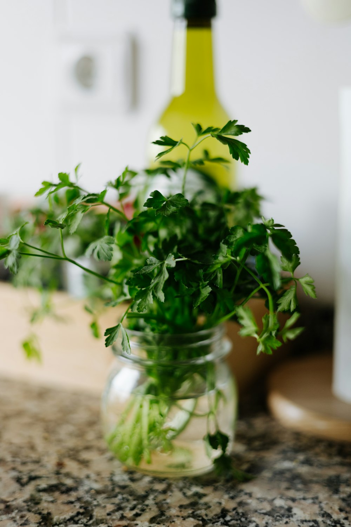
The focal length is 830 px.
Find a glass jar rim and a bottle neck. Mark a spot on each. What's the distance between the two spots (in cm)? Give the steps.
Glass jar rim: at (177, 343), depth ~ 60.1 cm
Bottle neck: at (192, 59), depth ~ 73.6 cm
Gap in the image plane ~ 23.8 cm
Depth gap = 73.6 - 60.1 = 13.5 cm
Straight-line distance = sqrt(gap in the image plane**2 + depth gap**2) = sqrt(23.8**2 + 13.5**2) = 27.4 cm
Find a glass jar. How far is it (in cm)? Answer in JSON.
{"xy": [169, 402], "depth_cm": 60.2}
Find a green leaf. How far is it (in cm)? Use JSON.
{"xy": [166, 203], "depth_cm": 51.9}
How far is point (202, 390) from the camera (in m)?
0.617
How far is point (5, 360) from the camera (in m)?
0.820
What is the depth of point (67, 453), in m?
0.663
